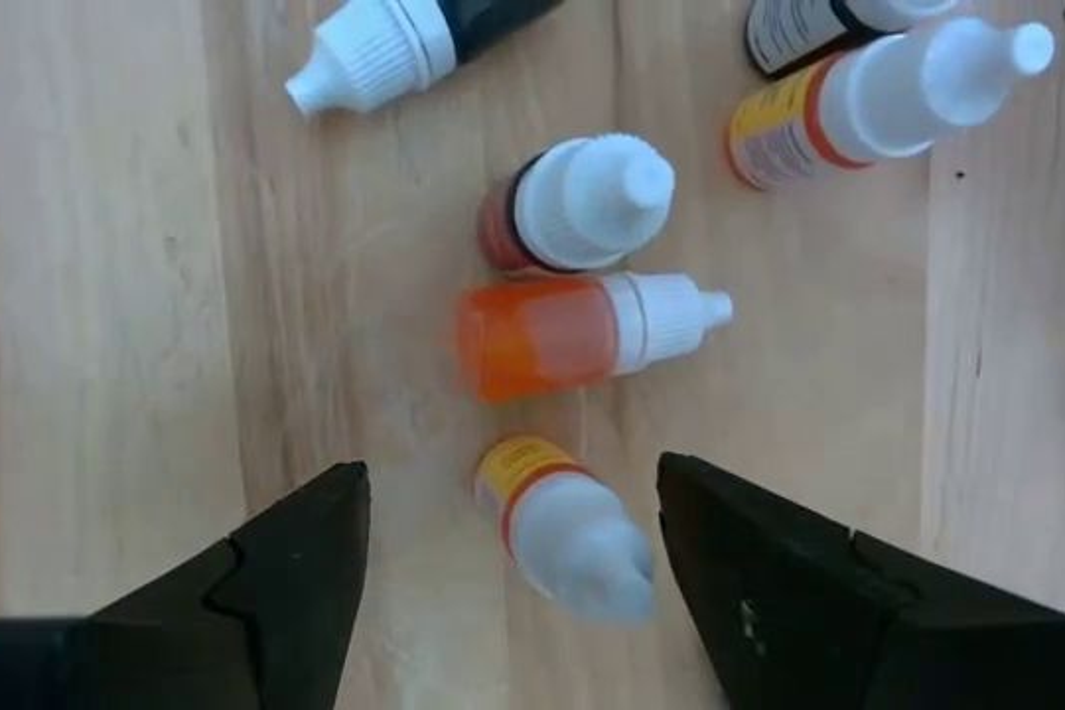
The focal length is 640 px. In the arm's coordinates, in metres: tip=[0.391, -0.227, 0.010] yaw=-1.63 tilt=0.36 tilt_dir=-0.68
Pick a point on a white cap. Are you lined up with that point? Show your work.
White cap: pixel (565, 521)
Where the gripper would land: (509, 473)
Error right in the image ≈ 0.000 m
Error up in the image ≈ -0.002 m
Image right, in the arm's axes = (cos(yaw), sin(yaw)) = (cos(-1.63), sin(-1.63)) = (-0.059, -0.998)
Image up, in the arm's axes = (-sin(yaw), cos(yaw)) = (0.998, -0.059)
Move = error right × image right + error up × image up = 0.000 × (-0.059, -0.998) + (-0.002) × (0.998, -0.059) = (-0.002, 0.000) m
Goal = tip + move = (0.391, -0.227) + (-0.002, 0.000) = (0.389, -0.227) m
Distance to move = √((-0.002)² + 0.000²) = 0.002 m
Lined up (within 0.02 m)? 0.002 < 0.02, so yes
